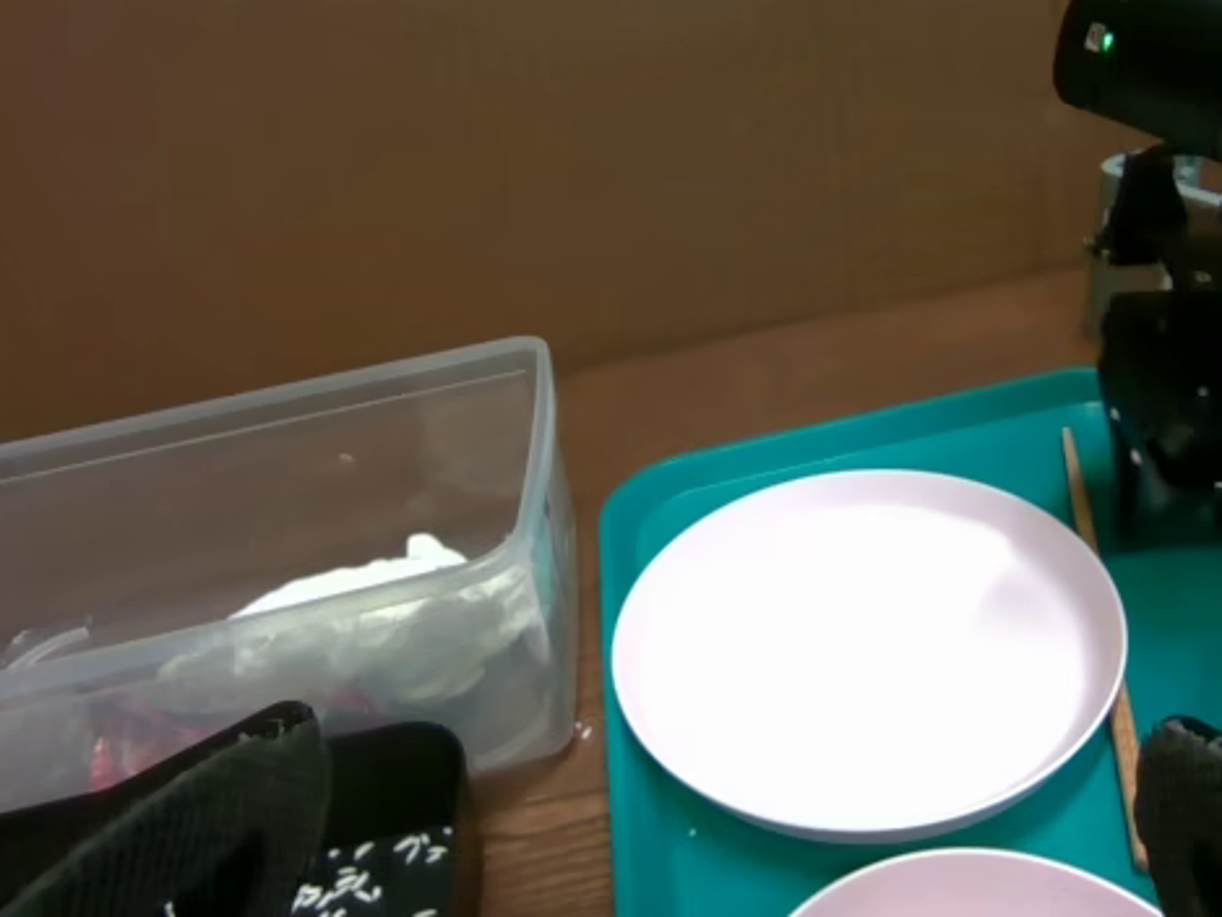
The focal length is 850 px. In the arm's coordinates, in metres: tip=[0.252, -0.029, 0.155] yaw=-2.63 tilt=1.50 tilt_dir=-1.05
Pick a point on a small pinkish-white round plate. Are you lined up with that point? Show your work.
Small pinkish-white round plate: at (934, 879)
Where the gripper would land if it went straight down: below the image
Offset right in the image ≈ 0.030 m
Offset up in the image ≈ 0.056 m
Image right, in the arm's axes = (cos(yaw), sin(yaw)) = (cos(-2.63), sin(-2.63)) = (-0.872, -0.490)
Image up, in the arm's axes = (-sin(yaw), cos(yaw)) = (0.490, -0.872)
Move = offset right × image right + offset up × image up = 0.030 × (-0.872, -0.490) + 0.056 × (0.490, -0.872) = (0.001, -0.064) m
Target = tip + move = (0.252, -0.029) + (0.001, -0.064) = (0.253, -0.093) m
Length of the move = √(0.001² + (-0.064)²) = 0.064 m
Lined up (within 0.02 m)? 0.064 ≥ 0.02, so no
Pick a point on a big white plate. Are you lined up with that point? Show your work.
Big white plate: at (871, 634)
Where the gripper would land if it went straight down: below the image
Offset right in the image ≈ 0.030 m
Offset up in the image ≈ 0.185 m
Image right, in the arm's axes = (cos(yaw), sin(yaw)) = (cos(-2.63), sin(-2.63)) = (-0.872, -0.490)
Image up, in the arm's axes = (-sin(yaw), cos(yaw)) = (0.490, -0.872)
Move = offset right × image right + offset up × image up = 0.030 × (-0.872, -0.490) + 0.185 × (0.490, -0.872) = (0.064, -0.176) m
Target = tip + move = (0.252, -0.029) + (0.064, -0.176) = (0.316, -0.205) m
Length of the move = √(0.064² + (-0.176)²) = 0.187 m
Lined up (within 0.02 m)? 0.187 ≥ 0.02, so no
